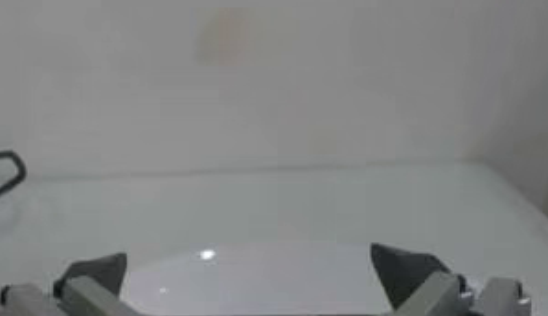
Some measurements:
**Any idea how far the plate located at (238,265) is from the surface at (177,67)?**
My estimate is 0.246 meters.

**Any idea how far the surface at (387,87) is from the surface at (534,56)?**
My estimate is 0.150 meters.

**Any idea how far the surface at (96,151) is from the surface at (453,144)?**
My estimate is 0.371 meters.

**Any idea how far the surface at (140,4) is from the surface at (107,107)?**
My estimate is 0.109 meters.

